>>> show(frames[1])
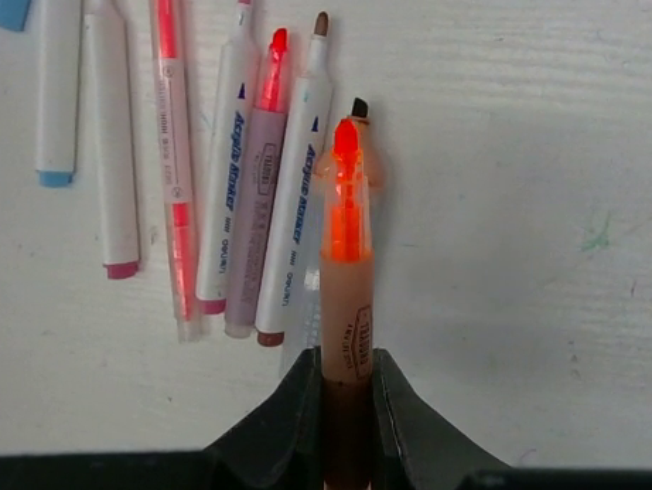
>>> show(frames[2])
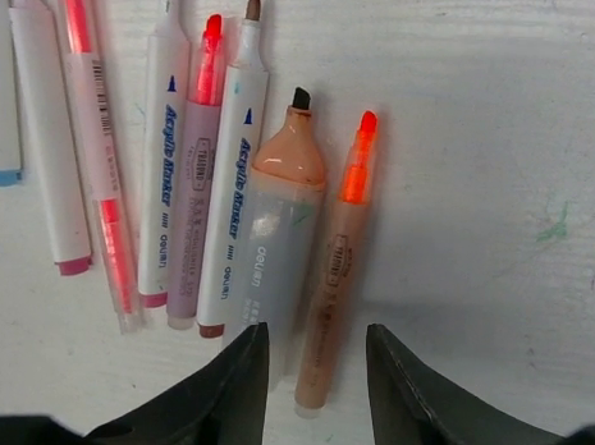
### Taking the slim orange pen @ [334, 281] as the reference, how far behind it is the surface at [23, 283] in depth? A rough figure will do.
2 inches

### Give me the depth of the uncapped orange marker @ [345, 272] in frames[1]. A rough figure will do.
4 inches

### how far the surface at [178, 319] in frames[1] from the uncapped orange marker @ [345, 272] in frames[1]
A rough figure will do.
5 inches

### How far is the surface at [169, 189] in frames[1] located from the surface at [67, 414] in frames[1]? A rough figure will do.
5 inches

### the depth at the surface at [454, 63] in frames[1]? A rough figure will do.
7 inches

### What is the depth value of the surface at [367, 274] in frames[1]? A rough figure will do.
4 inches

